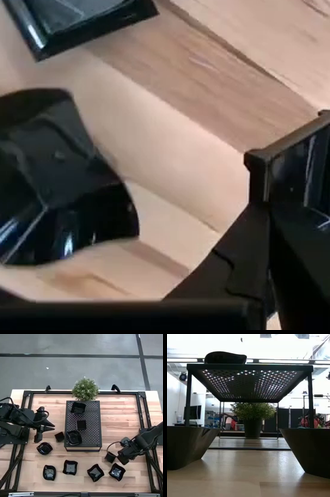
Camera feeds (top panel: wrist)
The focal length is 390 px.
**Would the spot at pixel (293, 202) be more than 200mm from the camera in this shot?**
No.

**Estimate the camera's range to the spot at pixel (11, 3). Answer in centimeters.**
About 18.2cm.

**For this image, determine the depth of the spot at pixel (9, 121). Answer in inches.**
About 7.5in.

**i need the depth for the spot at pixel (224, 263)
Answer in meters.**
About 0.069m.

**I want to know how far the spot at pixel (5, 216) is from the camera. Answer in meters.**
About 0.219m.

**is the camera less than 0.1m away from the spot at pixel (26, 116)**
No.

